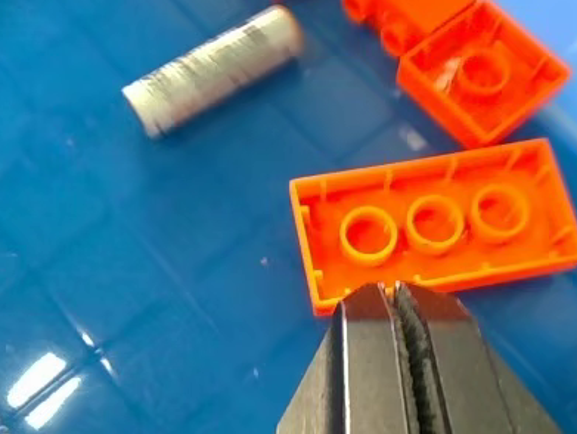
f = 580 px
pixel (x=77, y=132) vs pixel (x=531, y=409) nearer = pixel (x=531, y=409)
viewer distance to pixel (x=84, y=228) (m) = 0.151
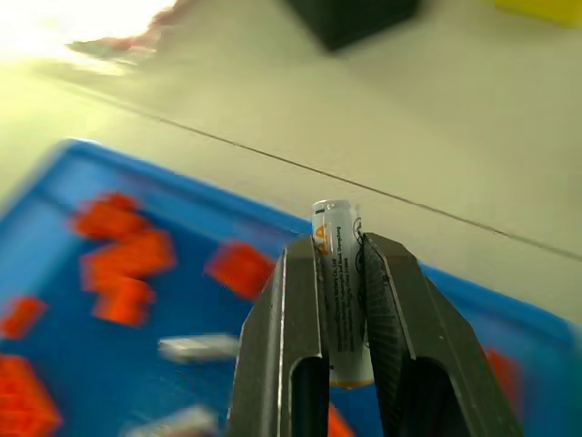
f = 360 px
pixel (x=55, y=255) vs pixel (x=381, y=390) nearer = pixel (x=381, y=390)
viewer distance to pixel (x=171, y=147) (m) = 0.327
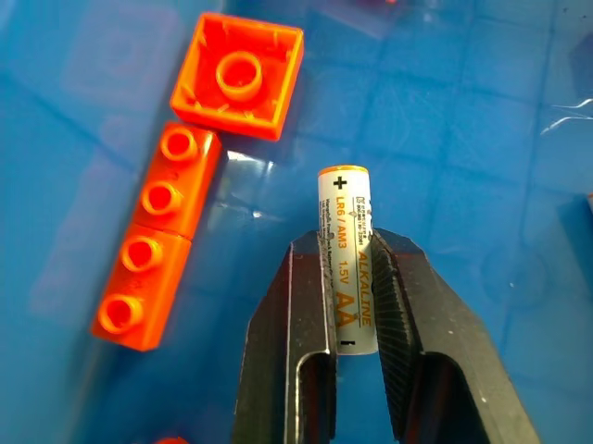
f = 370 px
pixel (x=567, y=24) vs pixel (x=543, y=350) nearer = pixel (x=543, y=350)
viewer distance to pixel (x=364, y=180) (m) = 0.102
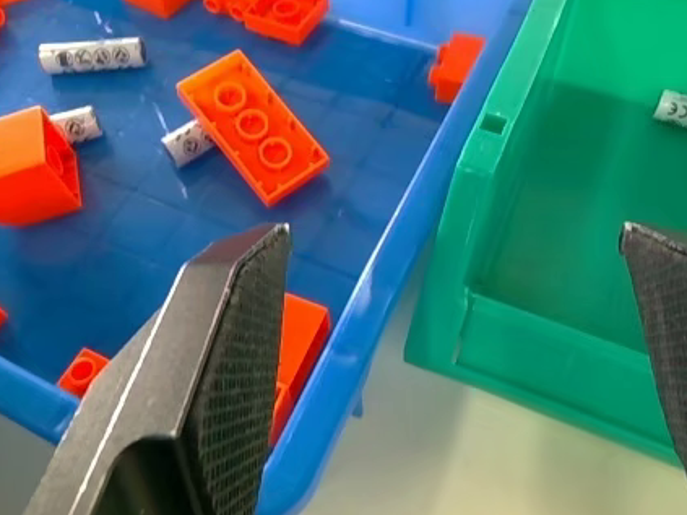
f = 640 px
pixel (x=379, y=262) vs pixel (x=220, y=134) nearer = pixel (x=379, y=262)
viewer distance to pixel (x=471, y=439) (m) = 0.201
